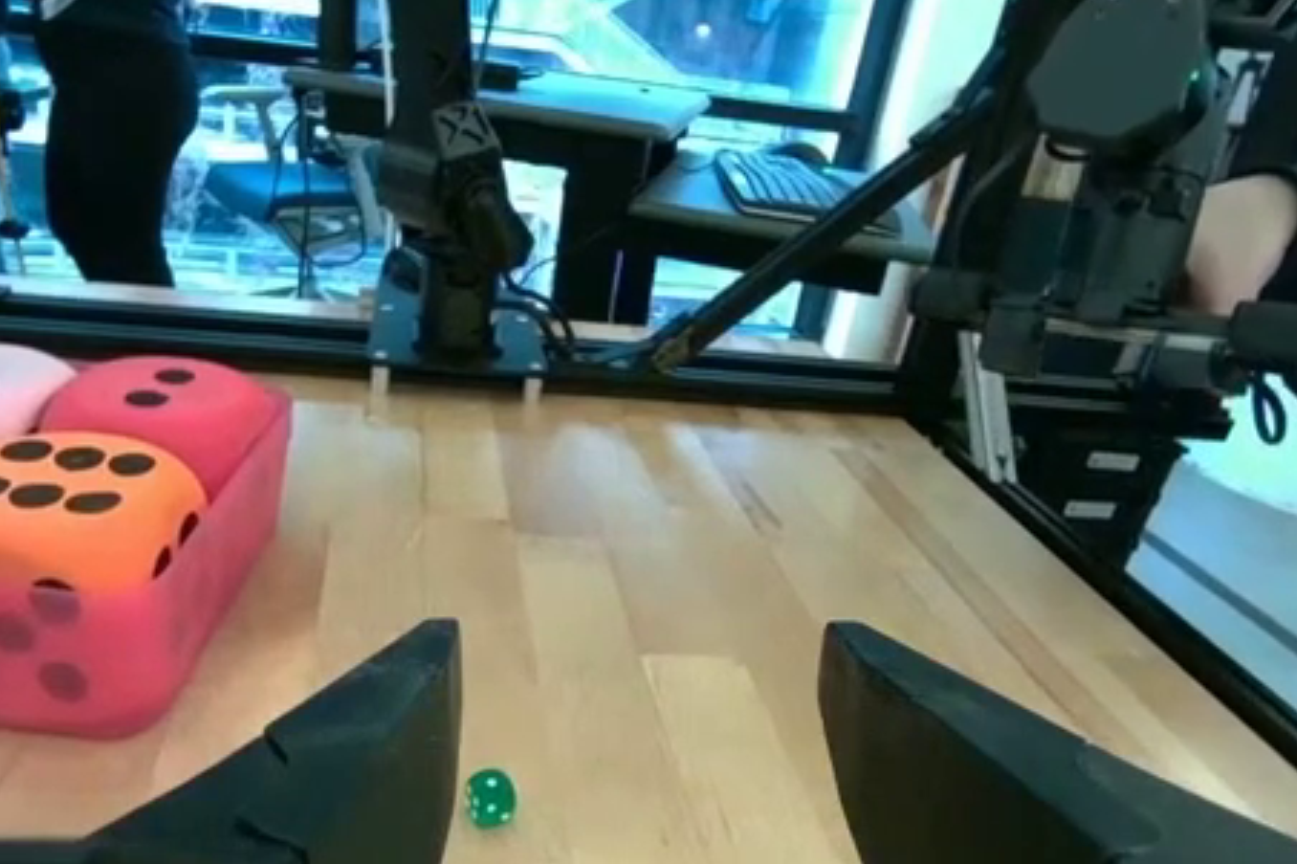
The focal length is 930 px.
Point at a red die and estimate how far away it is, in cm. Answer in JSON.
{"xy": [179, 403], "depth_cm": 39.5}
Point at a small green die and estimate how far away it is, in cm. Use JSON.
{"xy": [492, 787], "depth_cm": 32.7}
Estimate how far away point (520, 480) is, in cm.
56.1
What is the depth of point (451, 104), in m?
0.59
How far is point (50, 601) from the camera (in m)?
0.30
